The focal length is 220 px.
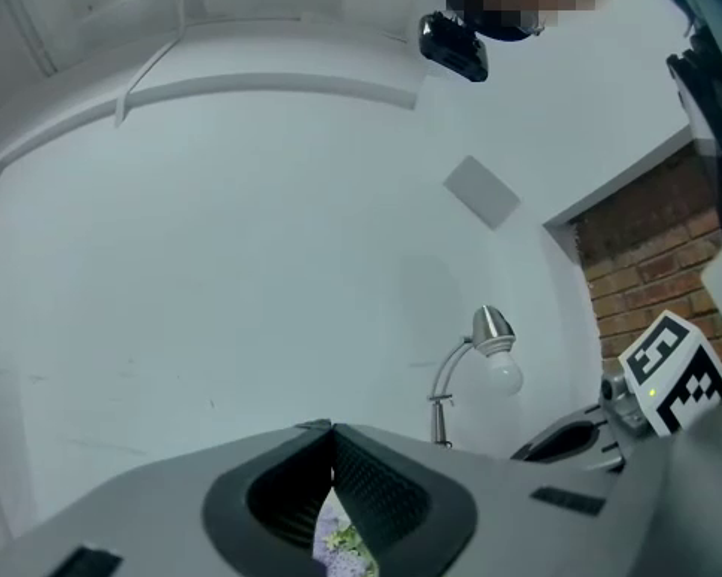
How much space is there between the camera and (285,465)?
0.06 metres

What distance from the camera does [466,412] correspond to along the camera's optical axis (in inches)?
19.40

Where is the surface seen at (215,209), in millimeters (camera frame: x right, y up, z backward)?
(-353, 208, -485)

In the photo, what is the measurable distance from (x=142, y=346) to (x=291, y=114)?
33.28 inches

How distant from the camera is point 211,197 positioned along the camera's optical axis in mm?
492

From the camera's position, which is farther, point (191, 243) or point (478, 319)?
point (191, 243)

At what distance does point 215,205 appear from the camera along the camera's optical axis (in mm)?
489

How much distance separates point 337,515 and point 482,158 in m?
0.92

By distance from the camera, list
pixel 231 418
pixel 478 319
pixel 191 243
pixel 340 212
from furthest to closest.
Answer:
pixel 340 212 → pixel 191 243 → pixel 231 418 → pixel 478 319

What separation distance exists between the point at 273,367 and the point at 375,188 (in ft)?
1.80

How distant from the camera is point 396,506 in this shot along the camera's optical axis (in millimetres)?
55

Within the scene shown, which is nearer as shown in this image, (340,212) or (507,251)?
(340,212)

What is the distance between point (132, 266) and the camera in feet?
1.24

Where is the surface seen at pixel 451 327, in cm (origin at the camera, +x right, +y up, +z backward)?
(23.1, -9.4, -55.6)

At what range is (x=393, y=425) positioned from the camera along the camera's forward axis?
433 mm

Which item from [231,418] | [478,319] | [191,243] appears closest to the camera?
[478,319]

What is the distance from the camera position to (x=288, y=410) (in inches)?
15.24

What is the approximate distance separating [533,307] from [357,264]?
51.3 cm

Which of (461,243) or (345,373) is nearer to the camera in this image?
(345,373)

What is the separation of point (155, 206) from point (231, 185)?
0.21 m

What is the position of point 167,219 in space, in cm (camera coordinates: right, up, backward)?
(-47.1, 18.9, -44.0)

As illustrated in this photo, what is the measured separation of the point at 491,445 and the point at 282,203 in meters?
0.84

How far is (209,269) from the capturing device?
17.09 inches
